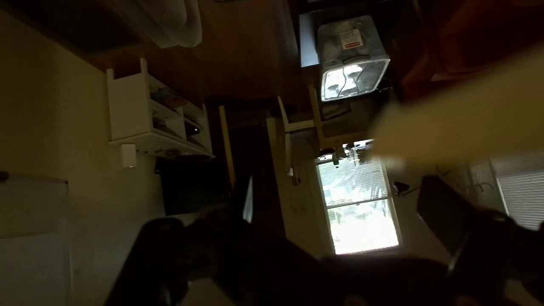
Quick sanity check: the spot at (342,215) more than 5 ft out from the camera?
A) Yes
B) No
A
Are the camera and the spot at (140,167) separated by more than 20 ft?
A) No
B) Yes
A
Quick one: the spot at (67,263) or the spot at (400,172), which is farther out from the camera?
A) the spot at (400,172)
B) the spot at (67,263)
A
depth from camera for the spot at (500,56)
A) 6 ft
B) 3 ft
A
How far is the spot at (500,56) located from the spot at (140,167)?
A) 8 ft
B) 14 ft
A
Measure how much further back the spot at (135,100) is relative to the spot at (66,101).
A) 1 ft
B) 2 ft
C) 3 ft
A
